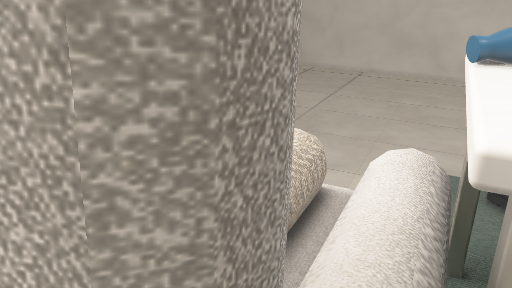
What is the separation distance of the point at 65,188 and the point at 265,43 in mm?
109

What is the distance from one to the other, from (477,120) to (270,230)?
0.382m

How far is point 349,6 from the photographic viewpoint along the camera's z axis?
5357mm

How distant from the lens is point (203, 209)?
0.206m

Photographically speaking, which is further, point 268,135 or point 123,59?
point 268,135

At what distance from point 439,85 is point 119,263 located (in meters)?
5.116

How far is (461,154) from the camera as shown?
269.6 cm

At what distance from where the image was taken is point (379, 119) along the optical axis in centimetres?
339.4

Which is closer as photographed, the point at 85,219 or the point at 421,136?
the point at 85,219

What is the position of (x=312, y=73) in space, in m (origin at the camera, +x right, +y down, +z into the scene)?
(0.665, -0.830, 5.250)

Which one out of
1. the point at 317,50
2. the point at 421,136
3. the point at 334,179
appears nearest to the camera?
the point at 334,179

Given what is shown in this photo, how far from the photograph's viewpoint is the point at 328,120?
3310 mm

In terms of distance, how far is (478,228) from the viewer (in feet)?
5.843

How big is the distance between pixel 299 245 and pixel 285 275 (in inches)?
3.56

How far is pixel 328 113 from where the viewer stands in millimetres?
3506

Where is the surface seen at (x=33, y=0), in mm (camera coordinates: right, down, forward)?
(-80, -52, 161)

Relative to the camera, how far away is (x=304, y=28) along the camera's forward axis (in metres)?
5.653

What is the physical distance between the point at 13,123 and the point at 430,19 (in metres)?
5.467

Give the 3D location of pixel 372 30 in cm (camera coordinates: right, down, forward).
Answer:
(139.2, -135.6, 532.7)

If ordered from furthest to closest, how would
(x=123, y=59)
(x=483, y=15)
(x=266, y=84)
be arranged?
(x=483, y=15)
(x=266, y=84)
(x=123, y=59)

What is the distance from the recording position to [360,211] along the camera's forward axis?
0.660 meters

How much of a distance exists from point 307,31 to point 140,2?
5.692 metres

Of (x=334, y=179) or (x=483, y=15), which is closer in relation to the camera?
(x=334, y=179)
